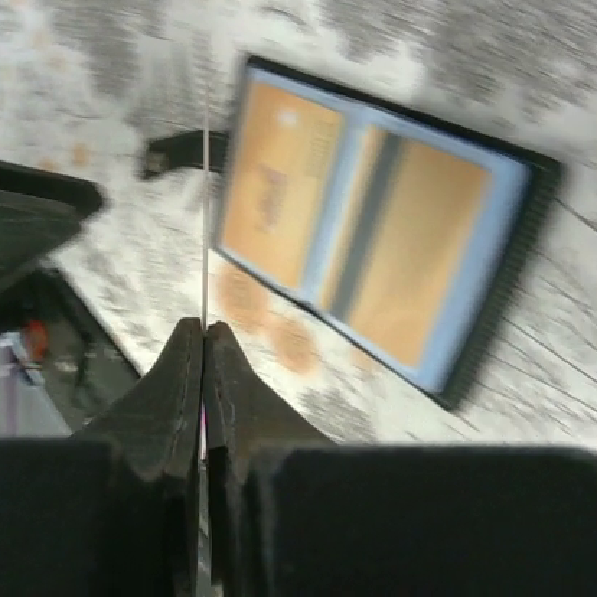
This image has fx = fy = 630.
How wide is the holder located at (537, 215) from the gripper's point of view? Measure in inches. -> For the holder located at (537, 215), the width is 3.9 inches.
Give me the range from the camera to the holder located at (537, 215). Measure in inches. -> The range from the camera to the holder located at (537, 215) is 8.1 inches.
